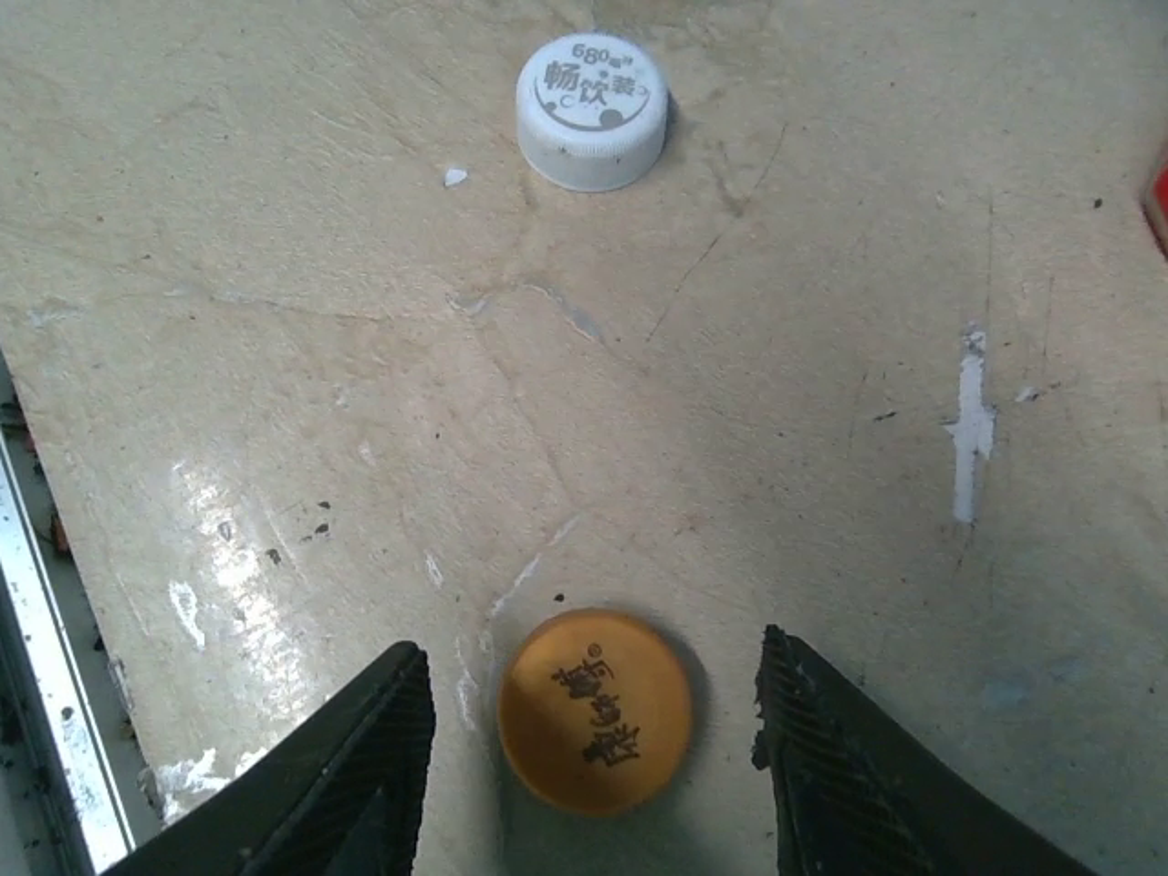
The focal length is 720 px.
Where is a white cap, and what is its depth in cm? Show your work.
Location: (590, 112)
Endpoints: (517, 112), (667, 112)
Span in the image = 667 - 517 = 150 px
True span ≈ 2.9 cm
Distance from the camera = focal length · true span / span in the image = 720 · 2.9 / 150 = 13.9 cm
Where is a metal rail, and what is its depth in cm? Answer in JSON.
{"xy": [46, 694], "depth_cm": 11.6}
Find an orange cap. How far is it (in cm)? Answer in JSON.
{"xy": [597, 709], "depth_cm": 10.7}
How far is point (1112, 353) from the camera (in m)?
0.13
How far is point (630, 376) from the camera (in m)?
0.13
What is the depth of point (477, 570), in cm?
12.1
